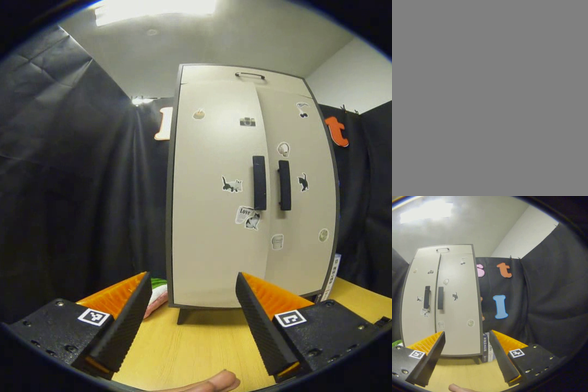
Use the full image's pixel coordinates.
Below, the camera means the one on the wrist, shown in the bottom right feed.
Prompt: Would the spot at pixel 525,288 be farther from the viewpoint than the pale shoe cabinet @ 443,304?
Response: yes

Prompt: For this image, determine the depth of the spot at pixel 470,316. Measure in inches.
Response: Roughly 19.0 in from the viewpoint.

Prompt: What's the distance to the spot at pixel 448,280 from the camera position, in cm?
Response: Maybe 51.0 cm.

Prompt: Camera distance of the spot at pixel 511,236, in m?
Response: Around 1.585 m.

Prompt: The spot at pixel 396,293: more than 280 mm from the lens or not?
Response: yes

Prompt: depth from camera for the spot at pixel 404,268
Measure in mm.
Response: Maybe 630 mm.

